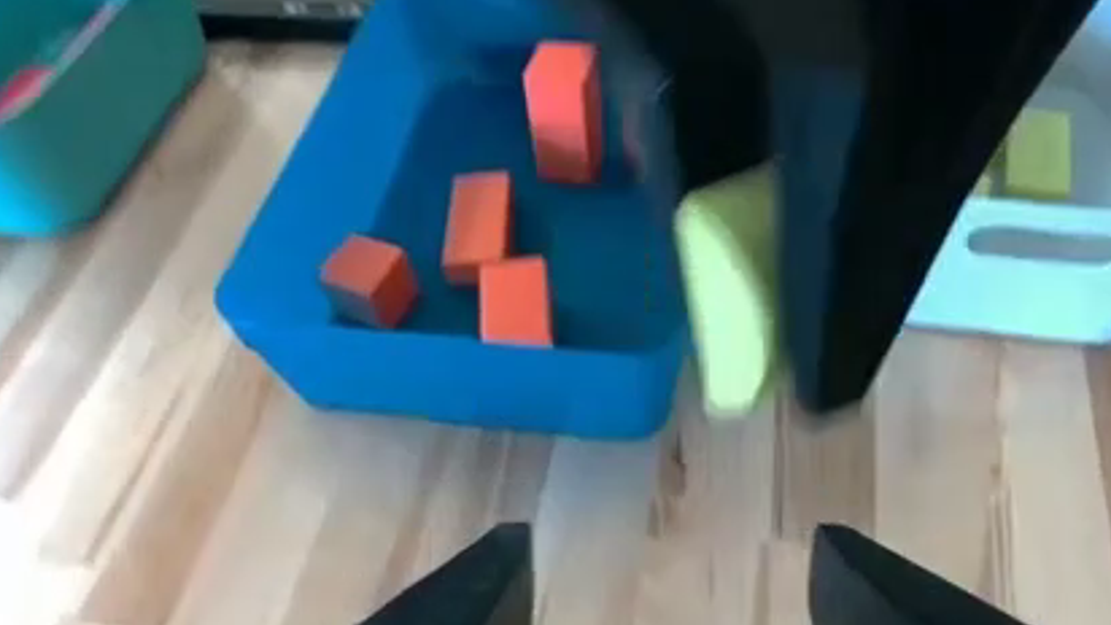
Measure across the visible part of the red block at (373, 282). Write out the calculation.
Actual size ≈ 4.1 cm
Edge pixels: (325, 266), (415, 296)
Size in the image = √((415 − 325)² + (296 − 266)²) = 95 px
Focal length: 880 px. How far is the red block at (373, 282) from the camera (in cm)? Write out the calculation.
Distance from the camera = focal length × actual size / size in the image = 880 × 4.1 / 95 = 38.0 cm
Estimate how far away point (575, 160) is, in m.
0.44
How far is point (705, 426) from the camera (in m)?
0.37
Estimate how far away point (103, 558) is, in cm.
35.3
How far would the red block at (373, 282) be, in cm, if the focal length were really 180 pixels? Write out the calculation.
Distance from the camera = focal length × actual size / size in the image = 180 × 4.1 / 95 = 7.8 cm
